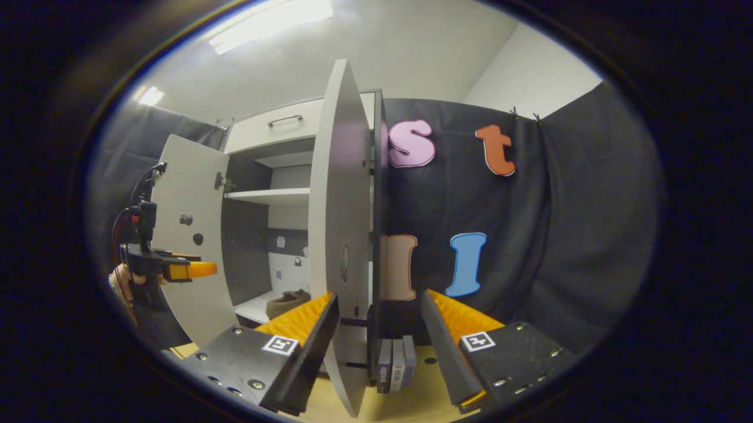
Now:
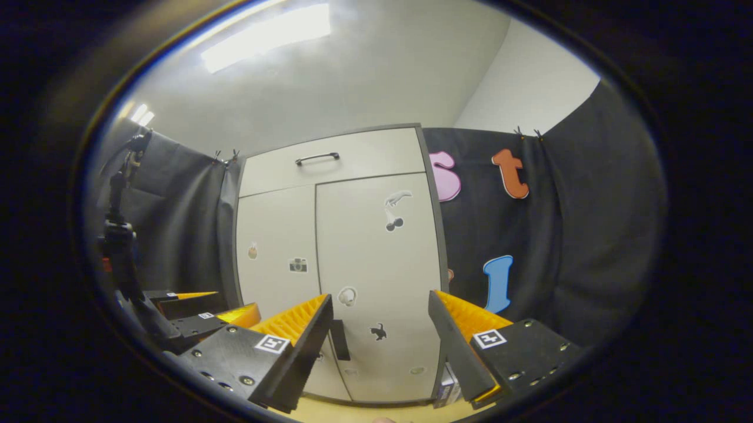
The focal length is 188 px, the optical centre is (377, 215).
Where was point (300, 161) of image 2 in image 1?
[271, 122]
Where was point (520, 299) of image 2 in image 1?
[492, 285]
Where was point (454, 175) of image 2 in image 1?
[429, 143]
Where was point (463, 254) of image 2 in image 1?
[427, 224]
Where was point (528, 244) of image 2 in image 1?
[507, 225]
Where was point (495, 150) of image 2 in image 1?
[481, 125]
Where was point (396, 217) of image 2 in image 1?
hidden
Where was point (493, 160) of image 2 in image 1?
[477, 133]
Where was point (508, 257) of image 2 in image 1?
[481, 235]
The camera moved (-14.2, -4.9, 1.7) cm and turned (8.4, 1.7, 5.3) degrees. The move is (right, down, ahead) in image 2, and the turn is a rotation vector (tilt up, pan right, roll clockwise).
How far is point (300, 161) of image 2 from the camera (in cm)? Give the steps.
In image 1: (271, 122)
Lens distortion: too large to triangulate
Depth by eye: about 42.5 cm
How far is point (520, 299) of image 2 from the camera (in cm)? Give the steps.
In image 1: (492, 285)
Lens distortion: too large to triangulate
Depth by eye: about 56.9 cm
